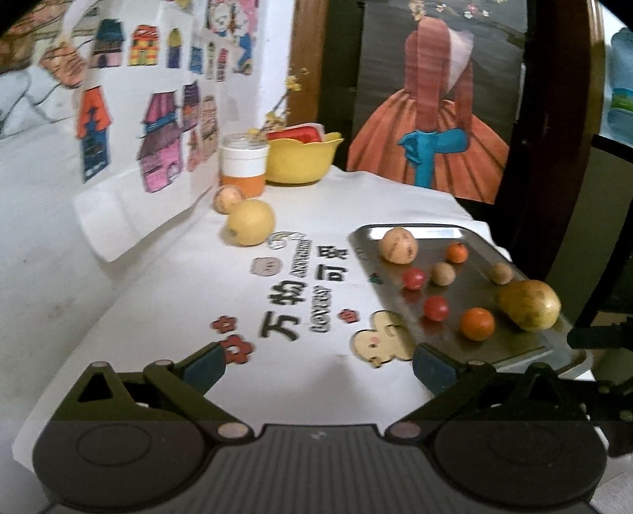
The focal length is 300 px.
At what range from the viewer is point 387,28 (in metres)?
0.650

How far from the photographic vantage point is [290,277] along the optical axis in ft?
0.989

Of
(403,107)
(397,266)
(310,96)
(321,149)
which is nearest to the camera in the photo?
(397,266)

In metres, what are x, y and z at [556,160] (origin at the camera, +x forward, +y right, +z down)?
(0.715, 0.831, -0.399)

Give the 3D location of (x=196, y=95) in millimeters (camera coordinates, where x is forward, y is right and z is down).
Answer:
(298, -156, -227)

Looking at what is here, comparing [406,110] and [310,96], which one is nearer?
[310,96]

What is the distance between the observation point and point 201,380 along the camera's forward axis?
0.107m

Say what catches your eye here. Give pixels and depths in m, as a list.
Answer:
- orange-and-white cup (242, 168): 0.443 m
- white tabletop (166, 300): 0.247 m
- yellow lemon-like fruit (250, 223): 0.322 m

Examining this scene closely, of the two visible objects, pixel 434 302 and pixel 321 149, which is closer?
pixel 434 302

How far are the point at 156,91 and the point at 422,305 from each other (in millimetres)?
352

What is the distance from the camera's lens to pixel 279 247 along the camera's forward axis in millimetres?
356

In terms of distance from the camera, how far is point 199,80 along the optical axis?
300 millimetres

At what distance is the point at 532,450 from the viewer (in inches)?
1.66

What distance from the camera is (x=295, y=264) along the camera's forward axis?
325 mm

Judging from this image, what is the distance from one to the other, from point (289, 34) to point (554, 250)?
102.1 cm

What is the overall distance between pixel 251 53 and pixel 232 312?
1.794 ft

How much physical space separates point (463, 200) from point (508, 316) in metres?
0.839

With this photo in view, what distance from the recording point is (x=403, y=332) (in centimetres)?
24.4
